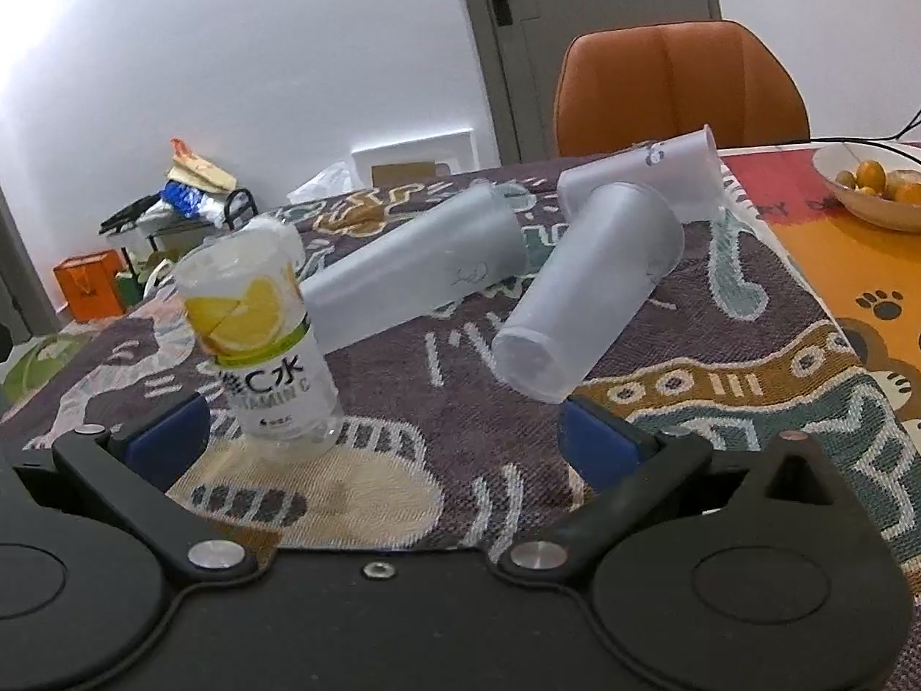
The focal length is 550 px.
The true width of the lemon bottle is 53 mm.
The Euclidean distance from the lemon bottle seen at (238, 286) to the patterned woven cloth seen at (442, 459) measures 141 mm.
